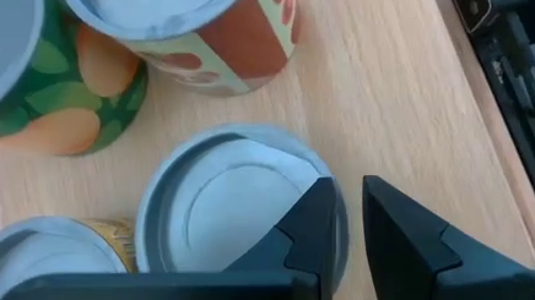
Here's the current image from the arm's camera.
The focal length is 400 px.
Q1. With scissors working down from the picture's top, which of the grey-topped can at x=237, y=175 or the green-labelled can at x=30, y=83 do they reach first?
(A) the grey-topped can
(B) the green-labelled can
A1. B

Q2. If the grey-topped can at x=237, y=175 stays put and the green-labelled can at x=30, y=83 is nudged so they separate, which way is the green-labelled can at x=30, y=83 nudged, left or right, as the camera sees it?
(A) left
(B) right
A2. A

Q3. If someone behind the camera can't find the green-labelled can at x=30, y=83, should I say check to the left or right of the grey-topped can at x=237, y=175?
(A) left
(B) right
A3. A

